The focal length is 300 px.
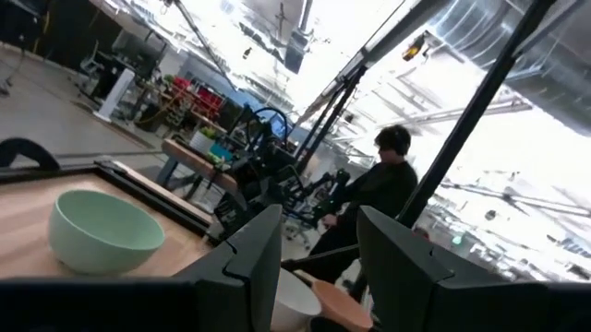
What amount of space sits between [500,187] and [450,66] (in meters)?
1.961

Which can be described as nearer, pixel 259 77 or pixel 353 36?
pixel 353 36

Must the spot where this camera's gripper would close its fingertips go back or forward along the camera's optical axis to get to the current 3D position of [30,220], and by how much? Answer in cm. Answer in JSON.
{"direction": "forward", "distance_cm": 32.2}

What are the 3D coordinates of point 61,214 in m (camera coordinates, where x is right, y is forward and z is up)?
(-0.281, 0.352, -0.055)

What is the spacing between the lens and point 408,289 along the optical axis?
0.229ft

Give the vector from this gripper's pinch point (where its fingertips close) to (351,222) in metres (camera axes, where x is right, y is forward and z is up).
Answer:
(0.306, 1.649, -0.299)

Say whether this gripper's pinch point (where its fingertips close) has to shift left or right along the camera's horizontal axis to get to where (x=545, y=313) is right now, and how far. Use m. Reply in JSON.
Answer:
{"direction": "right", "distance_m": 0.021}

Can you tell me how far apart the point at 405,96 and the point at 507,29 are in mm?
2212

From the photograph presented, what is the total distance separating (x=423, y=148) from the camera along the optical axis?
4.344m

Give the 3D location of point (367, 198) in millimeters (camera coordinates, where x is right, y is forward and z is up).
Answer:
(406, 1748, -176)

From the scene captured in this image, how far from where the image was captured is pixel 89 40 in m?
4.758

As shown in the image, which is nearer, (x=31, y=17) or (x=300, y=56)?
(x=31, y=17)

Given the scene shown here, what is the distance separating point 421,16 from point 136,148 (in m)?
4.348

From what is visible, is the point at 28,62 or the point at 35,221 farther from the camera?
the point at 28,62

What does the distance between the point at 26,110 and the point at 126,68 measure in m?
1.809

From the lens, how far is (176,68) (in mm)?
5223

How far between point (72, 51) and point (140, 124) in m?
1.449

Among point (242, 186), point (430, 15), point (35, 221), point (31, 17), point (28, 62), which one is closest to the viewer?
point (35, 221)

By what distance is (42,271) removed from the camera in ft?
1.191

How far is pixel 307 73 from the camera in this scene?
5093 mm

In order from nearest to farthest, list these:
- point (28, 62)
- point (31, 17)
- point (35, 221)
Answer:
point (35, 221) → point (31, 17) → point (28, 62)

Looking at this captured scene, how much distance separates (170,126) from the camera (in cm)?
527.4

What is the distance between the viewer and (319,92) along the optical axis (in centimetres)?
523.2

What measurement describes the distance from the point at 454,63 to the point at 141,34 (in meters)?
4.874

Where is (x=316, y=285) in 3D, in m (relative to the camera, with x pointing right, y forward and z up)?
(0.043, 0.681, -0.267)

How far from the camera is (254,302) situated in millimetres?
63

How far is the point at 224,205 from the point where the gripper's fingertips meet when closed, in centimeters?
52.3
